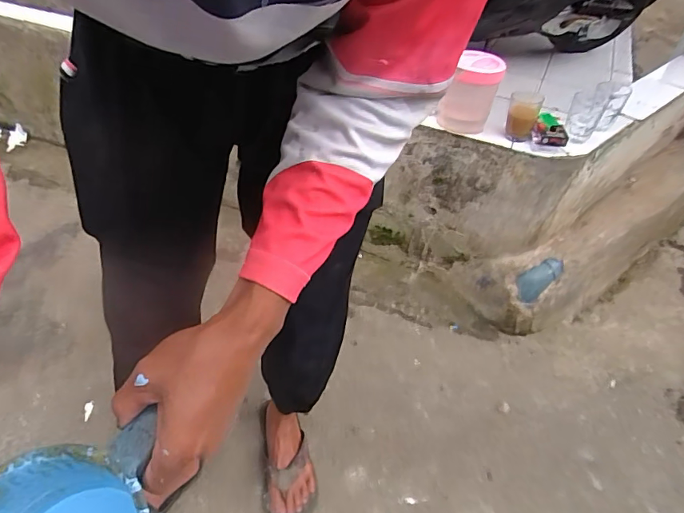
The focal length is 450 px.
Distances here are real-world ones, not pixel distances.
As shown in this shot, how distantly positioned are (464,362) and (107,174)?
0.973 m

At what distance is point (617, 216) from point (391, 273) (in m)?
0.676

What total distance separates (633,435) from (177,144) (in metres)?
1.195

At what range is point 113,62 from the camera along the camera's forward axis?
0.461 meters

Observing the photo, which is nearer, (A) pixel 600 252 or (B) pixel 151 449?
(B) pixel 151 449

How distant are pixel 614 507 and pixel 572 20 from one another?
1.963m

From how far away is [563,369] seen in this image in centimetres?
120.1

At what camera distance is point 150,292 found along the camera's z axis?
0.588 m

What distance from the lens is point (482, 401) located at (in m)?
1.099

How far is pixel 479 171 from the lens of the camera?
108.1 cm

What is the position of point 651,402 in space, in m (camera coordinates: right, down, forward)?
(0.789, 0.372, 1.150)

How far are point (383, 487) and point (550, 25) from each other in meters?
2.072

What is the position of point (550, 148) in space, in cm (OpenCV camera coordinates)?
(45.7, -23.7, 98.6)

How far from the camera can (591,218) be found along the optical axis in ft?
4.187

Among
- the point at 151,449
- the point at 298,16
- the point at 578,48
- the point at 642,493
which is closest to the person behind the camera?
the point at 298,16

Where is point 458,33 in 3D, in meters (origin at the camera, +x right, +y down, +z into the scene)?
(0.084, -0.160, 0.325)

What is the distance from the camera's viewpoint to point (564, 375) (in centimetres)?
119.6

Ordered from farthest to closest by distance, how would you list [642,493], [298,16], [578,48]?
1. [578,48]
2. [642,493]
3. [298,16]

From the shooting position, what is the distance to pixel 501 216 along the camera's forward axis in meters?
1.122

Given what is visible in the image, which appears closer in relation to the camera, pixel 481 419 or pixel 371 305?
pixel 481 419

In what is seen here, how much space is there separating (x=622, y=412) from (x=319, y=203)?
3.743 feet

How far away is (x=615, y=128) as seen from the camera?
1.064 meters

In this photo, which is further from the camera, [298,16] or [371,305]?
[371,305]
